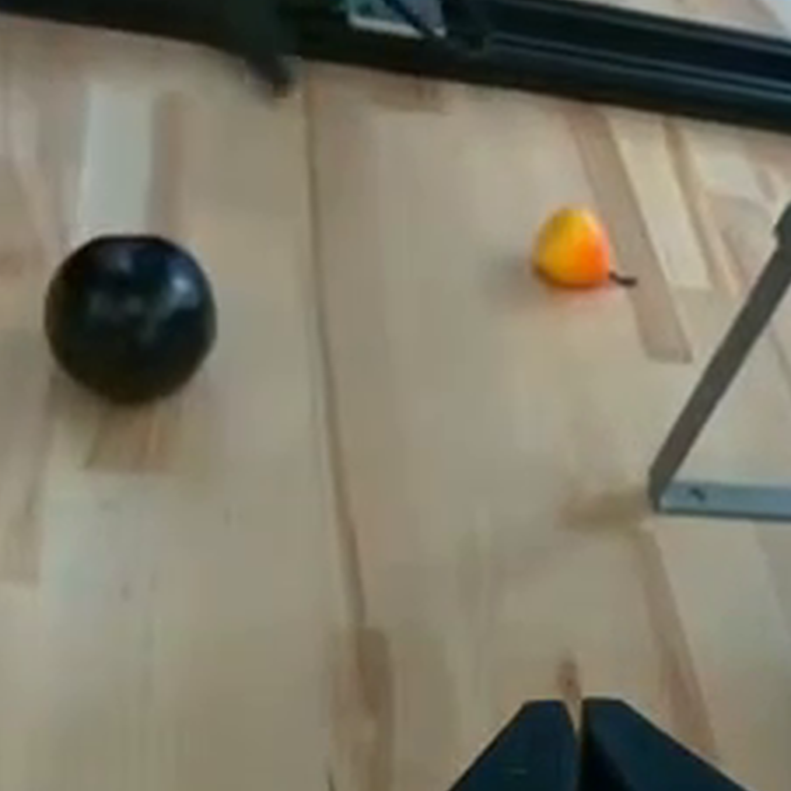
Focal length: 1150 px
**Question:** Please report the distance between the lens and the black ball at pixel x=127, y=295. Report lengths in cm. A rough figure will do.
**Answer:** approximately 38 cm

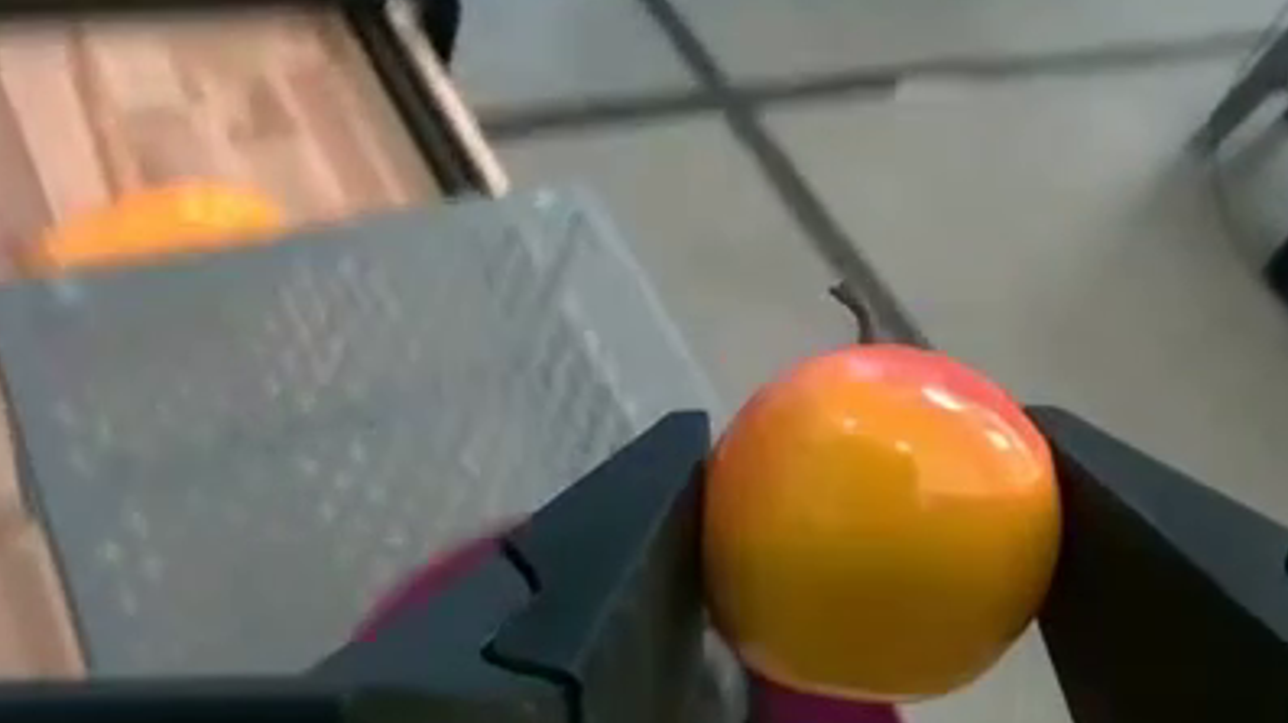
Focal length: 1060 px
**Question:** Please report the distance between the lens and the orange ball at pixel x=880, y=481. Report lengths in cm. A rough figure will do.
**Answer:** approximately 9 cm

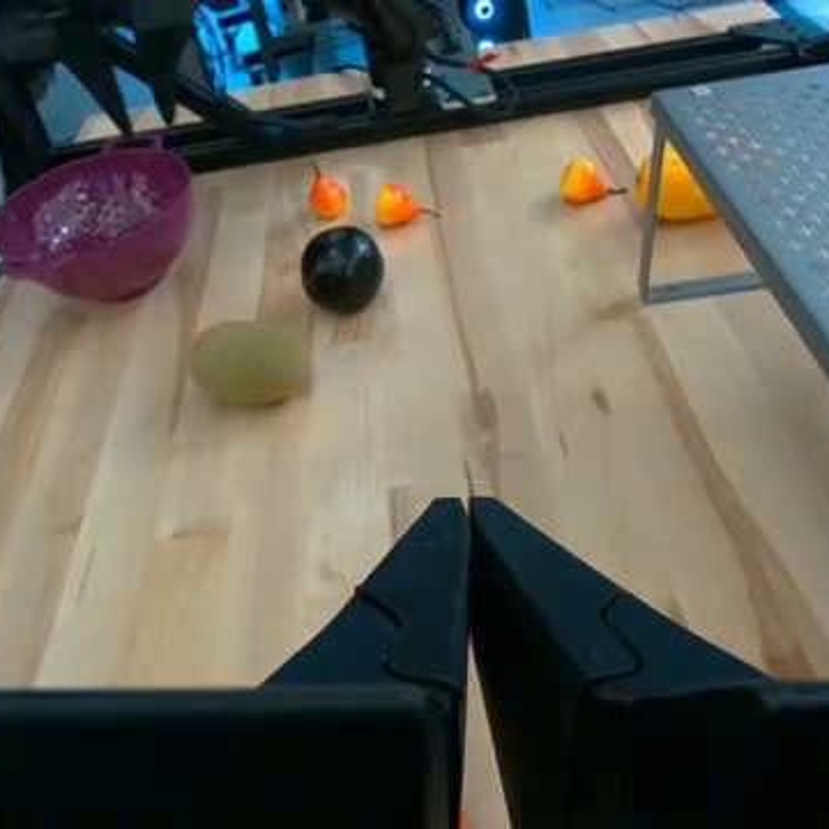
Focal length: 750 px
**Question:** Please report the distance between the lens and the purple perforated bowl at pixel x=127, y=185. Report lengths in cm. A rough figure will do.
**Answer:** approximately 59 cm

